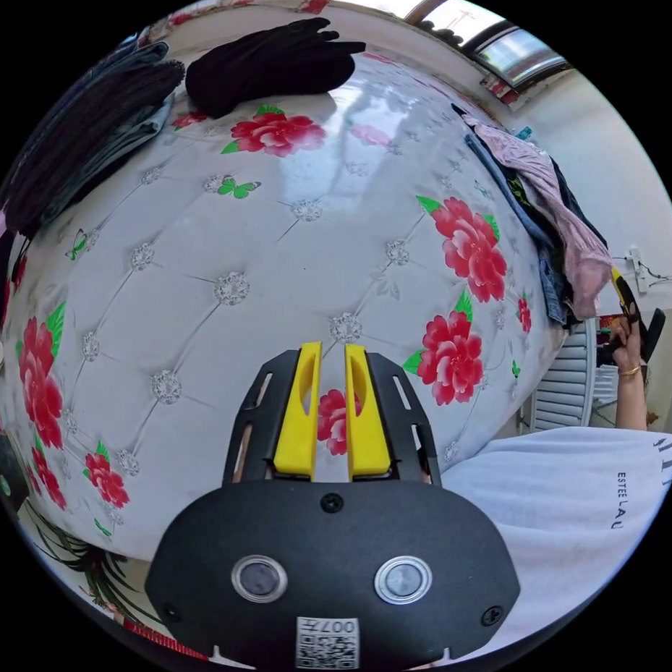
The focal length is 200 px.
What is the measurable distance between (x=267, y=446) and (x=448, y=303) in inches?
10.62

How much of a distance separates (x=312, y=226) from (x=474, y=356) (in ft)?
0.91

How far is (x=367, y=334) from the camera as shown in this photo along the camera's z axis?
0.21m

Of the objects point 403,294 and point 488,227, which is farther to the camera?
point 488,227

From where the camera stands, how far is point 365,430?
0.236 ft

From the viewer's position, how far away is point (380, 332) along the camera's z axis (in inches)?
8.52

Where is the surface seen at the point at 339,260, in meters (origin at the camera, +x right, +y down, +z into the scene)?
(0.004, -0.080, 0.210)

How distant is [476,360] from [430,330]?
10.2cm

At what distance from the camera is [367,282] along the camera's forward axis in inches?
8.52

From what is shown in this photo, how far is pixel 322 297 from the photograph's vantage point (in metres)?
0.20

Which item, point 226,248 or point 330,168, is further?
point 330,168

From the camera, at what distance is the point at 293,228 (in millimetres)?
199

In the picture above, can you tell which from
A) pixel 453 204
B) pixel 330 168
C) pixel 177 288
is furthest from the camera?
pixel 453 204

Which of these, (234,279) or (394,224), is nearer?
(234,279)

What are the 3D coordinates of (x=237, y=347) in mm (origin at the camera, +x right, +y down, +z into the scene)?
(-90, 10, 175)

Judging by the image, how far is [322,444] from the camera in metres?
0.19

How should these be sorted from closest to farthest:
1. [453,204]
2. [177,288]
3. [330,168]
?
[177,288] → [330,168] → [453,204]

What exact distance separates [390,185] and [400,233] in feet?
0.29

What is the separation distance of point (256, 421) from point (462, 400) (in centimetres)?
27.6

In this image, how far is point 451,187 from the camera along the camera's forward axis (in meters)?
0.30

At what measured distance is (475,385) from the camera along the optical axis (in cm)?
25.4

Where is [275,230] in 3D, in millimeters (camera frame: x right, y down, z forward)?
(-63, -112, 194)

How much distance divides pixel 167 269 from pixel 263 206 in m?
0.12
